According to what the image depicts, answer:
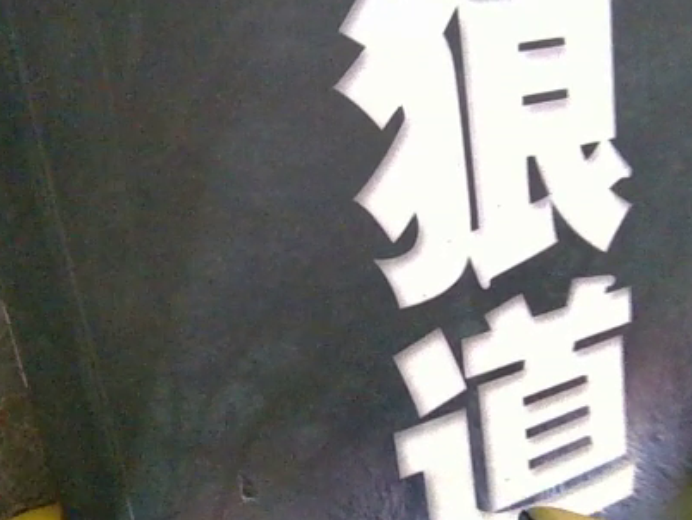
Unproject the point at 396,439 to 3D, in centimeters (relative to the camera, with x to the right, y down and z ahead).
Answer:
(0.8, 2.7, 10.1)

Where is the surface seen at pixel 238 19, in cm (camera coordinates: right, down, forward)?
(-1.4, -3.0, 8.6)

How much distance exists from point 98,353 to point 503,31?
0.242 ft

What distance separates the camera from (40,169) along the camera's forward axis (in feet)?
0.264

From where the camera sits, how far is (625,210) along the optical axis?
120 millimetres

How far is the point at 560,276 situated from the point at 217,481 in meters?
0.063

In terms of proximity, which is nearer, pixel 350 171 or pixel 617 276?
pixel 350 171

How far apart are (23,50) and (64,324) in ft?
0.109

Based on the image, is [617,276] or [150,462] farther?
[617,276]

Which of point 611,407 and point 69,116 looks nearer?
point 69,116

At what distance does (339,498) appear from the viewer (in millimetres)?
98

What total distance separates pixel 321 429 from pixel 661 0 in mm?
93

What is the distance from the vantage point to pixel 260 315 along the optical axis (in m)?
0.091

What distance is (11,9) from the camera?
0.078 meters

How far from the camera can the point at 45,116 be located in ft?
0.262

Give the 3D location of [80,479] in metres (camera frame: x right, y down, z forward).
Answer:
(-0.035, 0.029, 0.087)

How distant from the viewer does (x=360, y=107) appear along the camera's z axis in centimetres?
9.4

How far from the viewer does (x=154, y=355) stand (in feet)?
0.283

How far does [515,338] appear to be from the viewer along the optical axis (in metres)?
0.110
